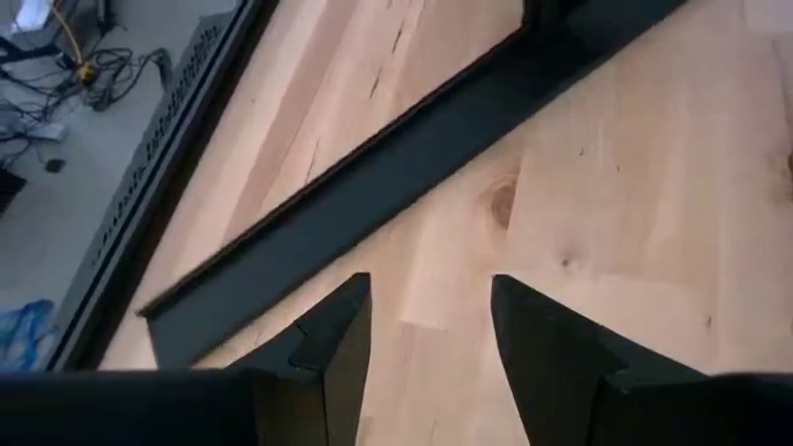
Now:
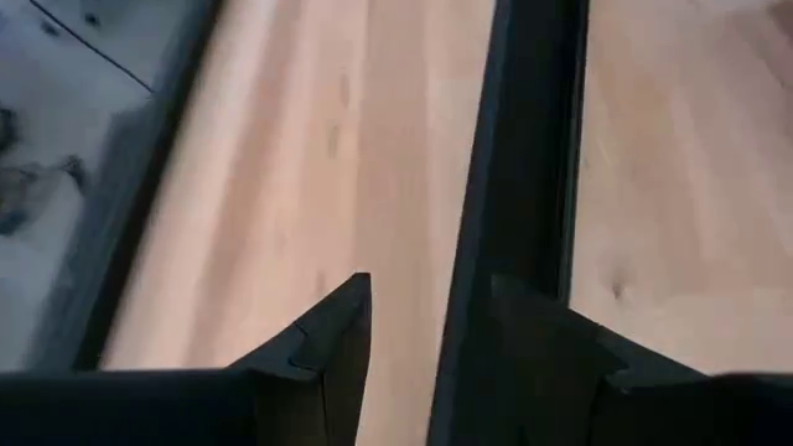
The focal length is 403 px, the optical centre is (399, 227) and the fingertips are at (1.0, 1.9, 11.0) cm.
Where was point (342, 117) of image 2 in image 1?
[388, 60]
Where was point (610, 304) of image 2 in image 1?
[556, 272]
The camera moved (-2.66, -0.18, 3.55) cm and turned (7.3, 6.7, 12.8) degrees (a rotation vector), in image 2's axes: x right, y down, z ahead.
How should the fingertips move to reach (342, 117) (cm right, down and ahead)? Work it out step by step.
Match in image 1: (388, 60)
Lens distortion: small
Without the rotation = (388, 60) rotated by (-7.3, -6.7, -12.8) degrees = (312, 127)
Shift in x = 312 - 342 = -30 px
Pixels from centre = 312 - 399 = -87 px
Depth = (focal length × move right - pixels from centre × move ahead) / shift = (403 × (-2.66) - (-87) × 3.55) / (-30) = (-1071.98 - (-308.85)) / (-30) = -763.13 / (-30) = 25.4 cm
Right of the camera = (x - centre x) × depth / focal length = (342 - 399) × 25.4 / 403 = -3.6 cm
Down from the camera = (y - centre y) × depth / focal length = (117 - 227) × 25.4 / 403 = -6.9 cm
From the fingertips = (right, down, depth) - fingertips = (-3.6, -6.9, 25.4) - (1.0, 1.9, 11.0) = (-4.6, -8.8, 14.4) cm
Is that point where the fingertips would close? no
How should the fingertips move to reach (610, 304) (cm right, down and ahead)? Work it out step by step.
Match in image 1: (556, 272)
Lens distortion: small
Without the rotation = (556, 272) rotated by (-7.3, -6.7, -12.8) degrees = (518, 291)
Shift in x = 518 - 610 = -92 px
Pixels from centre = 518 - 399 = 119 px
Depth = (focal length × move right - pixels from centre × move ahead) / shift = (403 × (-2.66) - 119 × 3.55) / (-92) = (-1071.98 - 422.45) / (-92) = -1494.43 / (-92) = 16.2 cm
Right of the camera = (x - centre x) × depth / focal length = (610 - 399) × 16.2 / 403 = 8.5 cm
Down from the camera = (y - centre y) × depth / focal length = (304 - 227) × 16.2 / 403 = 3.1 cm
From the fingertips = (right, down, depth) - fingertips = (8.5, 3.1, 16.2) - (1.0, 1.9, 11.0) = (7.5, 1.2, 5.2) cm
Is that point where the fingertips would close? no
